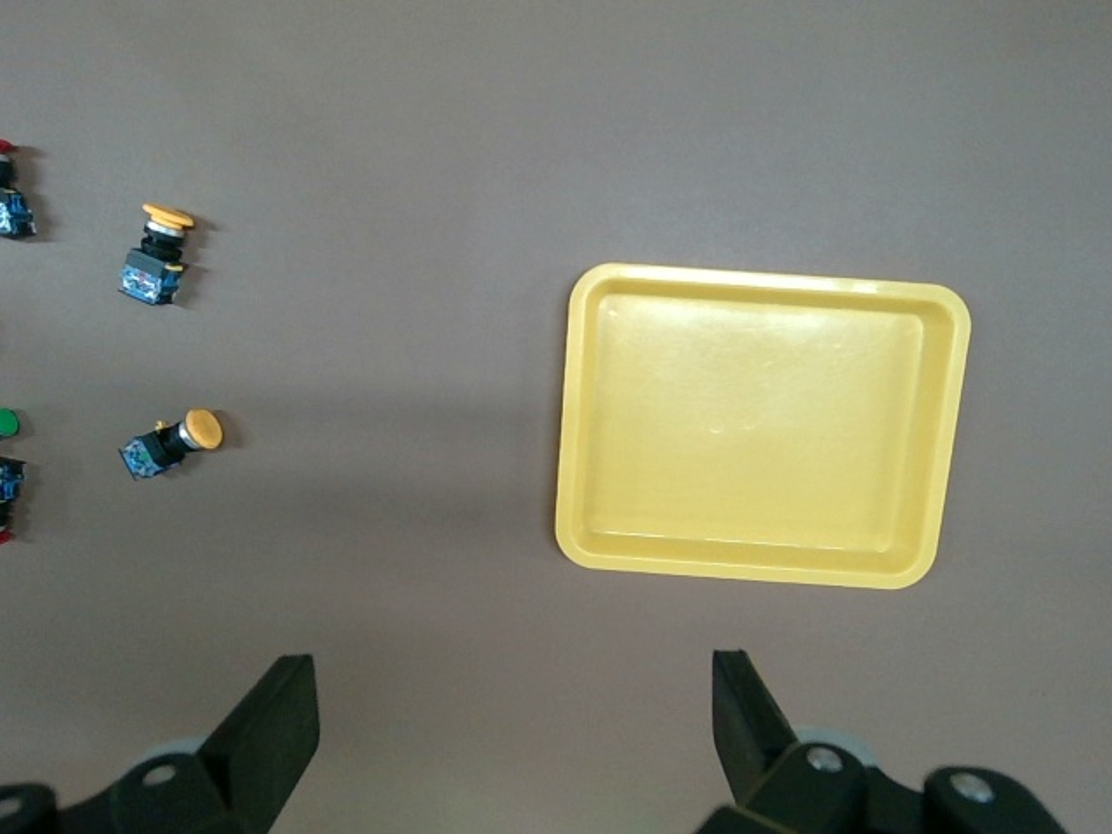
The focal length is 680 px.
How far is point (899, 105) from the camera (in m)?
0.552
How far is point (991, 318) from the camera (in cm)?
57.5
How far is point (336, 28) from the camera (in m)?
0.559
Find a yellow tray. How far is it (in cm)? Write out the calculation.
Position in the image: (758, 433)
Edge pixels: (564, 413), (952, 439)
Span in pixels = sqrt((952 - 564)**2 + (439 - 413)**2) = 389 px
Real span ~ 33.6 cm
Depth = focal length * real span / span in pixels = 680 * 33.6 / 389 = 58.7 cm
